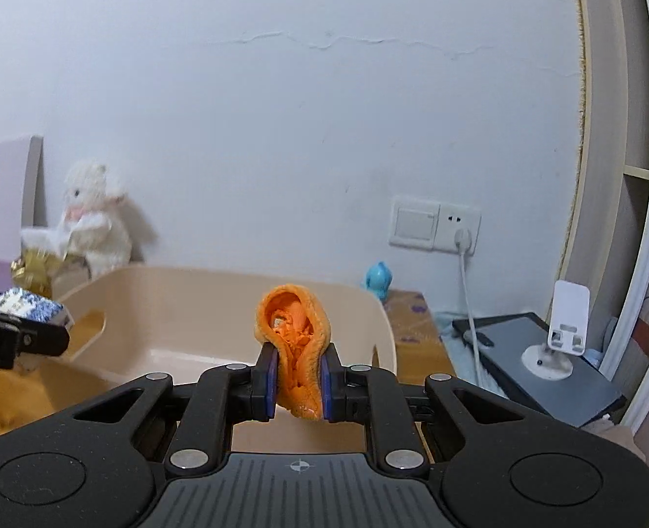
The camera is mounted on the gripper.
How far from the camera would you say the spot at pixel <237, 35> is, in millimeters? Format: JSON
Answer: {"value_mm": 559}
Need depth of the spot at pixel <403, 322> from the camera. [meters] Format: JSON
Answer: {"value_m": 0.574}
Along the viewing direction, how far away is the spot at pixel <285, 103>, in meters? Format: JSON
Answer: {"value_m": 0.602}
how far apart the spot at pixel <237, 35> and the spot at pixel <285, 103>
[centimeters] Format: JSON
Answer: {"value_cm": 16.4}
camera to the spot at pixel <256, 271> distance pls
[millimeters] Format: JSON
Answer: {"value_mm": 709}
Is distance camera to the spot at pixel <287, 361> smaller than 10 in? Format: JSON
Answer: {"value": true}
